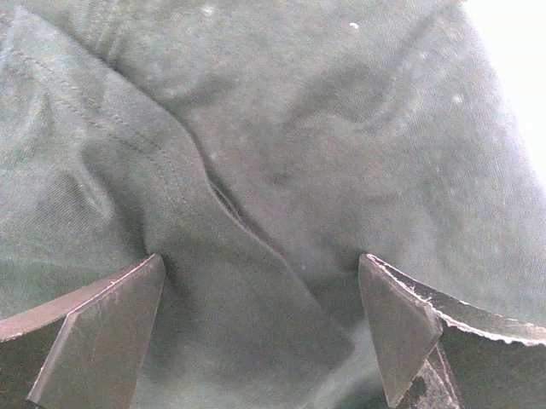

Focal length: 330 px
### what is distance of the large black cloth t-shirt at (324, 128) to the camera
About 5.4 inches.

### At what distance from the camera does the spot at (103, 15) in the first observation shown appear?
It's about 4.9 inches away.

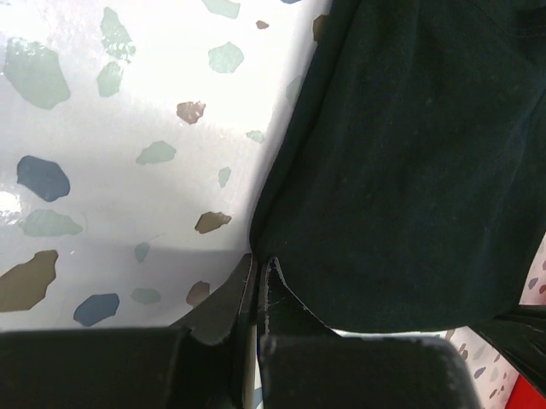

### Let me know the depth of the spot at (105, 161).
Depth: 4.4 inches.

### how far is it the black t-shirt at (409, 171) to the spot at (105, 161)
It comes to 6.0 inches.

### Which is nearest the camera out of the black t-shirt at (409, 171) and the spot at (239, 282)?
That's the spot at (239, 282).

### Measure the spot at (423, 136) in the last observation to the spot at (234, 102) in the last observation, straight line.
It's about 4.5 inches.

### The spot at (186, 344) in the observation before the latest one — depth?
The camera is 5.8 inches from the spot at (186, 344) in the observation before the latest one.

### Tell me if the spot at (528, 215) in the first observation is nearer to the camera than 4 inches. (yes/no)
no

